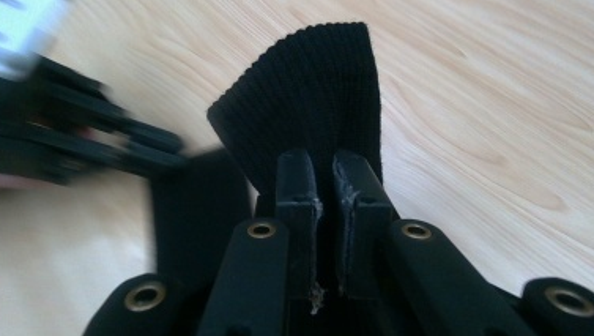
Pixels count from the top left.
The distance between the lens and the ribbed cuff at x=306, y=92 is 10.3 cm.
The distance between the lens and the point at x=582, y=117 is 24.5 cm.
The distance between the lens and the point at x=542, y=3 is 29.3 cm.
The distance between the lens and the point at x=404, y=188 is 23.1 cm.
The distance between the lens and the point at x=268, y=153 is 10.6 cm.
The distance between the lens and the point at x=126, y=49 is 30.5 cm.
